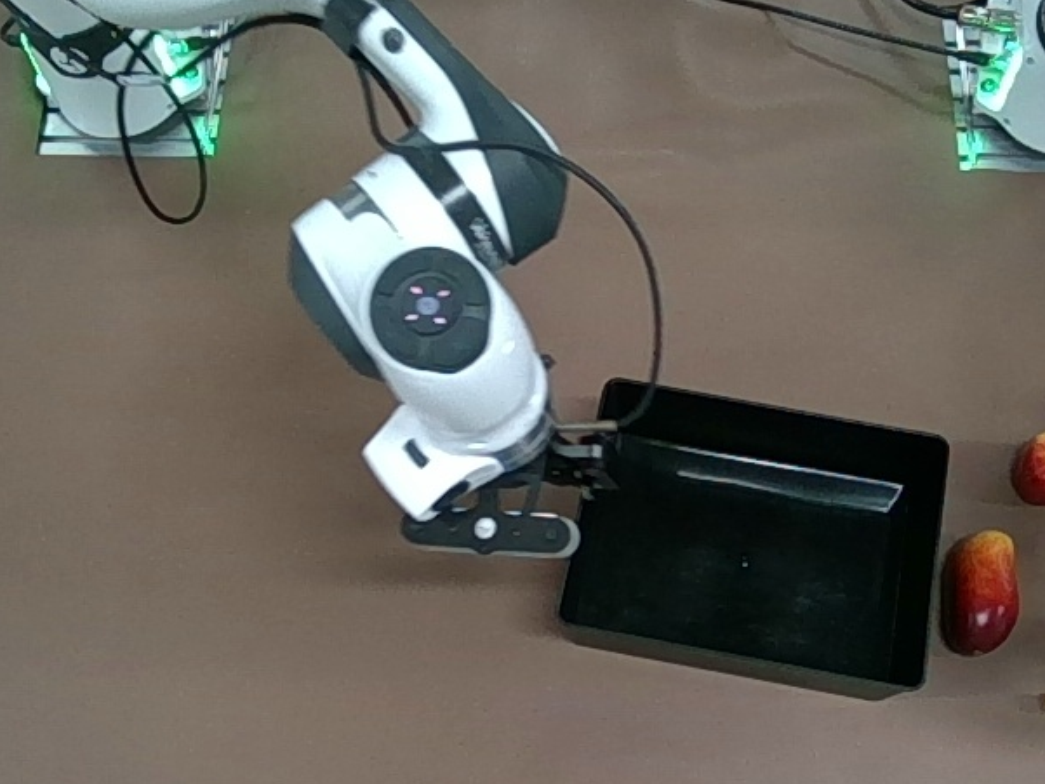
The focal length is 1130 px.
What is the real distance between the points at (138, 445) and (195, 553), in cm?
13.4
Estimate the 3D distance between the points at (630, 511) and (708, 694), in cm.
19.4
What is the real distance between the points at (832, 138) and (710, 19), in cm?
19.6
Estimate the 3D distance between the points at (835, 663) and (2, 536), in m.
0.82
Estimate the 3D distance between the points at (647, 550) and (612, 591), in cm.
5.4
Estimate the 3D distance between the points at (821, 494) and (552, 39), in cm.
61.8
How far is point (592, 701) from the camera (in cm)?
106.2
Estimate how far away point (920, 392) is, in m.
1.16
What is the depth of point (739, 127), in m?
1.26
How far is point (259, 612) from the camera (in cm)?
108.8
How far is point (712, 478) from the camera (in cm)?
113.1
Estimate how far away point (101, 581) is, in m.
1.10
